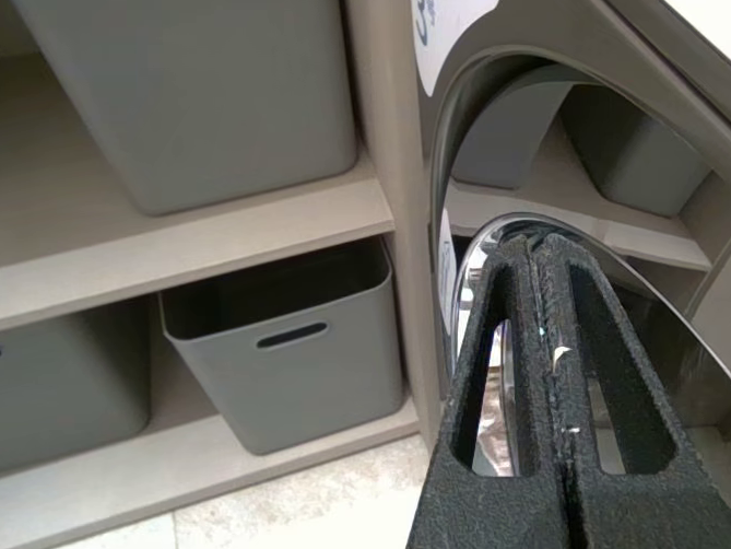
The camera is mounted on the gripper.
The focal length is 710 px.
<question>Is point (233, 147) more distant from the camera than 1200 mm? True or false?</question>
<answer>False.</answer>
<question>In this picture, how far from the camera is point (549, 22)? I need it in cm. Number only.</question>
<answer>22.0</answer>
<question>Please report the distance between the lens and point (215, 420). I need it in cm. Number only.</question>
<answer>107.9</answer>
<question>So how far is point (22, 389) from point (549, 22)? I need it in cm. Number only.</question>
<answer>88.4</answer>
